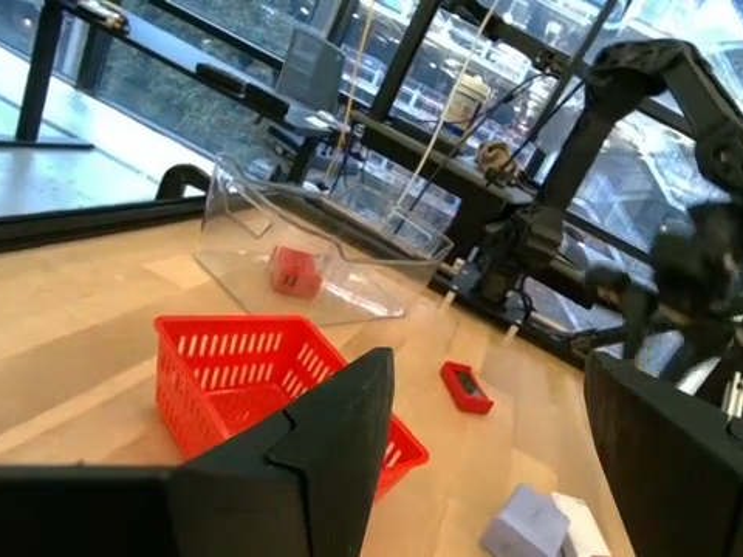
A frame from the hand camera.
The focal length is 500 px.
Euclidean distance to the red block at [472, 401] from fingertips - 39.8 centimetres
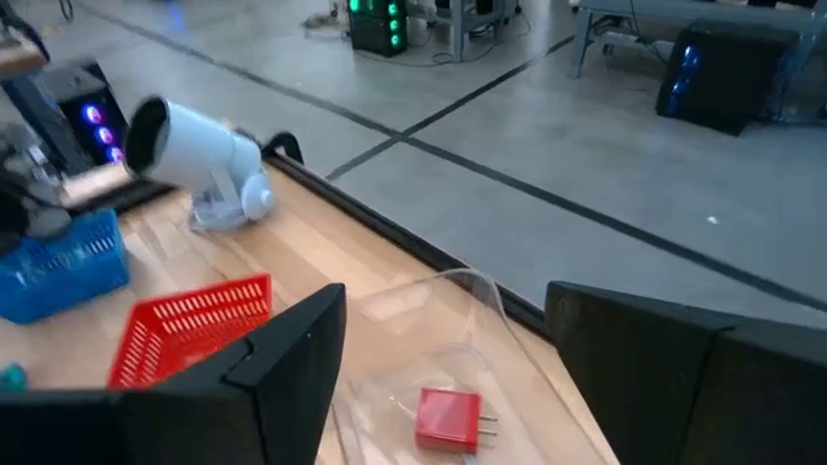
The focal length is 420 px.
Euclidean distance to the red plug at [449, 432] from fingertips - 29.9 centimetres
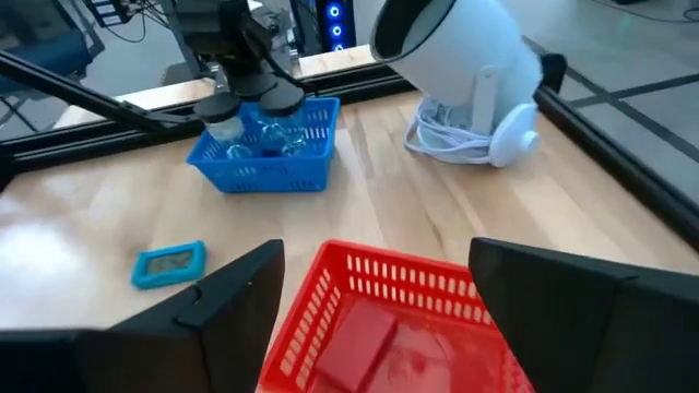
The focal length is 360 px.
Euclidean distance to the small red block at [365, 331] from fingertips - 17.1 centimetres
